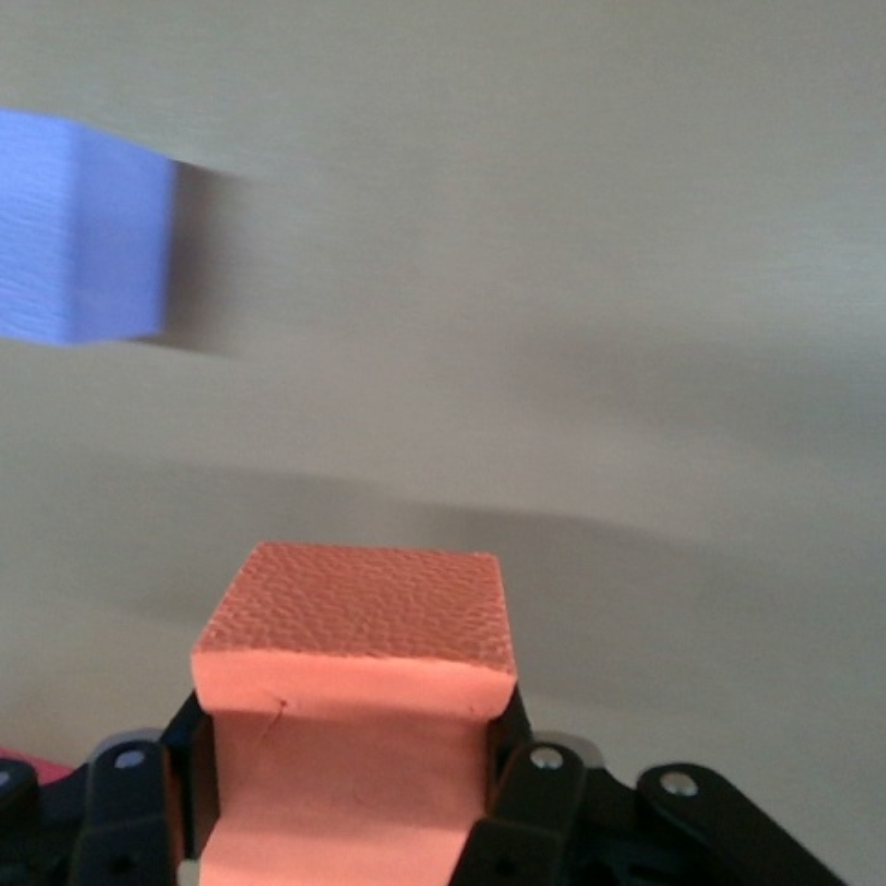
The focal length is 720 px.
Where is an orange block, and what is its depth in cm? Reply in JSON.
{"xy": [355, 665], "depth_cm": 13.3}
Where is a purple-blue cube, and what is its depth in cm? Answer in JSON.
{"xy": [19, 226], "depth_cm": 19.4}
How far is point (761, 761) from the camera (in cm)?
26.5
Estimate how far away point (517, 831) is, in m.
0.09
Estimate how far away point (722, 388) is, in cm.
23.5
